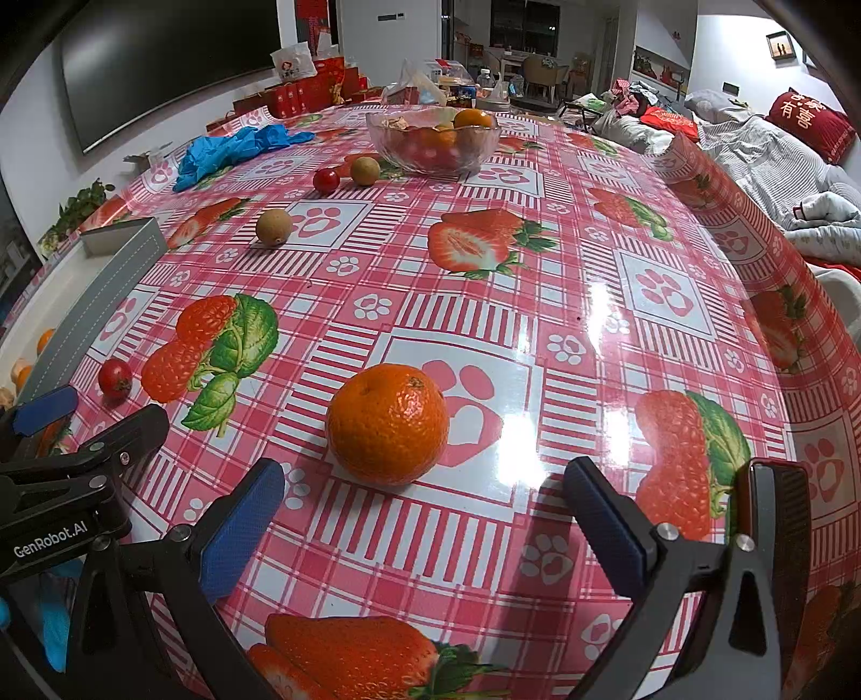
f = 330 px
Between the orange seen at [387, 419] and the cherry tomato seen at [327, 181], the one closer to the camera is the orange.
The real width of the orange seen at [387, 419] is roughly 1.4 inches.
